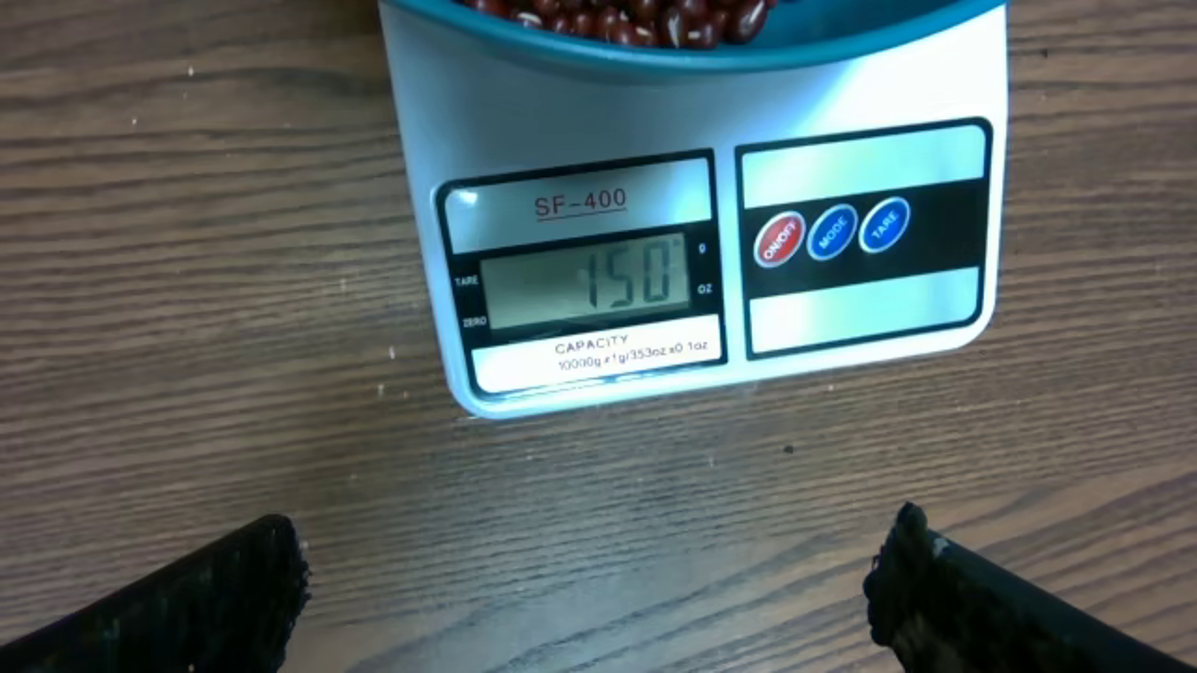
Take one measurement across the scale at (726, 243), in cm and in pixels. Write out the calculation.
Real size: about 15.2 cm
Opposite edges: (414, 209), (1001, 209)
Size in pixels = 1001 - 414 = 587 px
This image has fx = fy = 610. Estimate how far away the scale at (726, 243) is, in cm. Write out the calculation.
Distance = focal length * real size / size in pixels = 610 * 15.2 / 587 = 15.8 cm
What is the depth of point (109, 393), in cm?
16.3
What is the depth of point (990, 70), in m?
0.153
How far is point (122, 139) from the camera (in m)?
0.155
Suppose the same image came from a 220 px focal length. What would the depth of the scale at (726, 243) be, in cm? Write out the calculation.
Distance = focal length * real size / size in pixels = 220 * 15.2 / 587 = 5.7 cm
